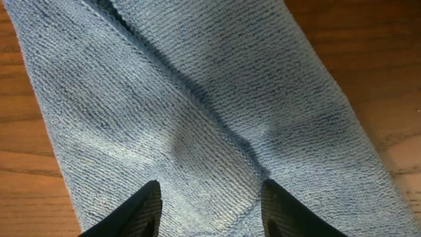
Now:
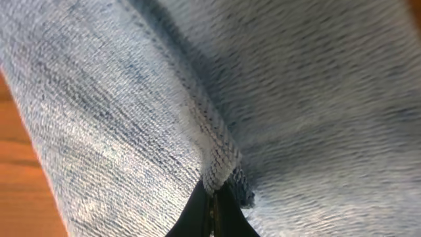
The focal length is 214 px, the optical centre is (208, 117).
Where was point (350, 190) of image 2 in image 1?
[303, 178]
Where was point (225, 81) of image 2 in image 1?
[206, 98]
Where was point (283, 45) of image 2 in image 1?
[245, 73]
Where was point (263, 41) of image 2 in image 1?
[231, 70]
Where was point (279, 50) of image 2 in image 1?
[243, 76]
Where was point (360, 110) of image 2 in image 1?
[302, 118]
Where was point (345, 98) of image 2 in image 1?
[291, 109]
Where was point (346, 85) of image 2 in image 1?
[291, 100]
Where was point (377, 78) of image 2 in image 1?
[310, 94]
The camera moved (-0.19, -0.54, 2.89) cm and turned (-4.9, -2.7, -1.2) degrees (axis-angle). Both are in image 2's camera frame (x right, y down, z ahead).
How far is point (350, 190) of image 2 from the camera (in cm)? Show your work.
In image 1: (303, 178)
Lens distortion: small
With the camera's turn undone = (303, 178) rotated by (4.9, 2.7, 1.2) degrees = (312, 162)
Parallax in x = 312 − 350 = -38 px
Pixels from centre = 312 − 208 = 104 px
Depth = (focal length × move right − pixels from centre × move ahead) / parallax = (214 × (-0.19) − 104 × 2.89) / (-38) = (-40.66 − 300.56) / (-38) = -341.22 / (-38) = 9.0 cm
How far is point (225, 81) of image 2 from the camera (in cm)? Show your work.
In image 1: (206, 98)
Lens distortion: small
With the camera's turn undone = (206, 98) rotated by (4.9, 2.7, 1.2) degrees = (217, 79)
Parallax in x = 217 − 225 = -8 px, too small to triangulate
Depth by eye ≈ 8.1 cm
